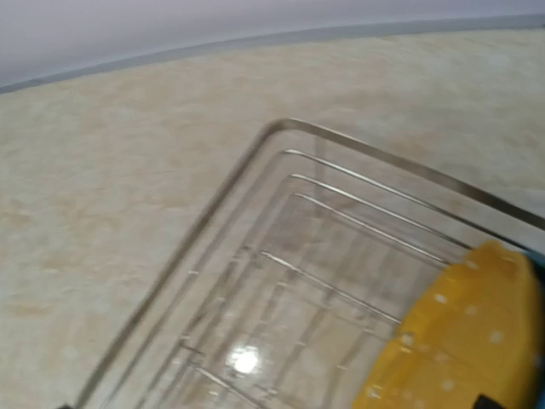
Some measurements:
depth of the point at (x=209, y=101) (inches):
19
the point at (x=203, y=183) camera depth (inches):
17
the point at (x=527, y=54) distance to camera (inches):
18
camera range gap the point at (x=521, y=112) over the point at (x=342, y=139) (inches):
4
Euclidean distance the point at (x=342, y=139) to the point at (x=527, y=54) (inches):
12
the point at (x=114, y=283) range from camera (inches):
16
